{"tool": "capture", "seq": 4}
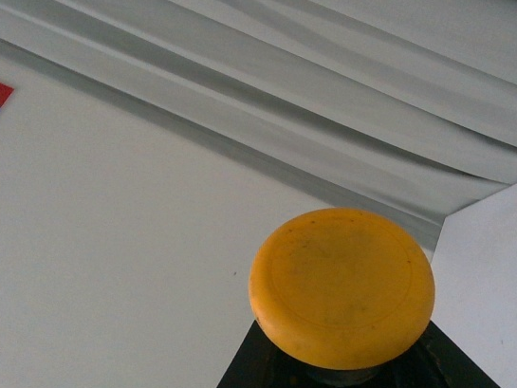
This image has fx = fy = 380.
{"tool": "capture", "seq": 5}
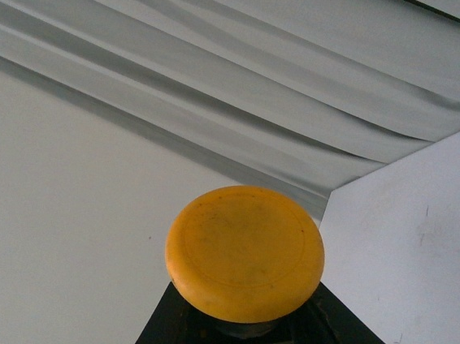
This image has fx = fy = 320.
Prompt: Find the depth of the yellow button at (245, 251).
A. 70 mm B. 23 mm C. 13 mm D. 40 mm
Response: A

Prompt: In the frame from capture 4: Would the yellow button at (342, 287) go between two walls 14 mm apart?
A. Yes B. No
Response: B

